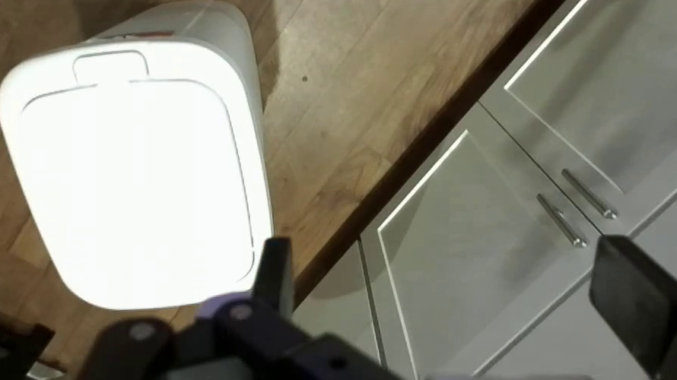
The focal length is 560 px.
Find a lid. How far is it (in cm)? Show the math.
Position in the image: (124, 151)
Edges: (33, 214), (241, 175)
Size in the image = √((241 - 33)² + (214 - 175)²) = 212 px
Physical size ≈ 28.7 cm
Distance from the camera = focal length × physical size / size in the image = 560 × 28.7 / 212 = 75.8 cm
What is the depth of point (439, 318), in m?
0.896
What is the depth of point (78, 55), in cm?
67.0
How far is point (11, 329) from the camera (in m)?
1.558
